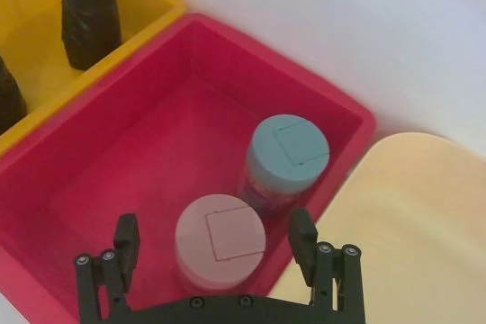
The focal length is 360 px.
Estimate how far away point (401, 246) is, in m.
0.28
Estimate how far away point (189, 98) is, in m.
0.34
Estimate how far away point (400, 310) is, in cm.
25.7
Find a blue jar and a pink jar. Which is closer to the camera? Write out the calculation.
Blue jar: at (288, 151), depth ≈ 22.0 cm
Pink jar: at (220, 241), depth ≈ 19.0 cm
Depths: 19.0 < 22.0
Closer to the camera: pink jar
